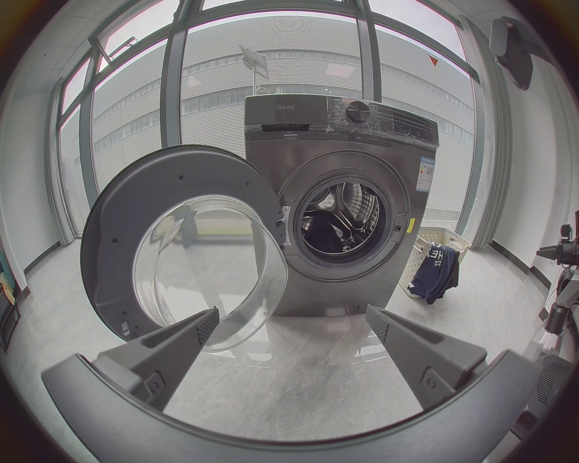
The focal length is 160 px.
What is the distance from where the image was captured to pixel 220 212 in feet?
0.869

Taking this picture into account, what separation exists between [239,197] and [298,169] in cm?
19.3

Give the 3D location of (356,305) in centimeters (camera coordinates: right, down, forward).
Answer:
(29.5, 33.2, 63.2)

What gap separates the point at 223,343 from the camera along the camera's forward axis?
0.813 feet

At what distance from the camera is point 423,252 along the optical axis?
0.634 metres

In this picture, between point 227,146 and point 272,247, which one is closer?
point 272,247

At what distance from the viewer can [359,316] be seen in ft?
2.197

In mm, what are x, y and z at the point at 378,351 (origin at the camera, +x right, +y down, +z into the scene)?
(362, 496, 497)

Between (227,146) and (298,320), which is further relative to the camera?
(227,146)

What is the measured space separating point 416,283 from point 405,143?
0.640 m

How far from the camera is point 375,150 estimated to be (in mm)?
369

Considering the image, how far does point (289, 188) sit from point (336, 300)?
0.491 m

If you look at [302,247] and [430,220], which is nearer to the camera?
[302,247]

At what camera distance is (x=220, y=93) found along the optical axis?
858 millimetres

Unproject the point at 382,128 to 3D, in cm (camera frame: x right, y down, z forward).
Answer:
(24.2, -27.2, 33.4)

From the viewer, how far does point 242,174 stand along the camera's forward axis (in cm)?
28.6

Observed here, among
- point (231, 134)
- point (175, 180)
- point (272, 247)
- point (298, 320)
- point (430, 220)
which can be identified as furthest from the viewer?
point (430, 220)

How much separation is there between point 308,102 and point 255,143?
0.563ft

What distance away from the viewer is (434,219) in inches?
52.11

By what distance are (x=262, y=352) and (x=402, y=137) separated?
87.6 cm

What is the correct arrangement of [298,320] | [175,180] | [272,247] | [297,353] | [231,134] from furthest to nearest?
[231,134]
[298,320]
[297,353]
[272,247]
[175,180]

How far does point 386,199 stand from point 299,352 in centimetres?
64.2

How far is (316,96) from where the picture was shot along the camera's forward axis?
320 millimetres
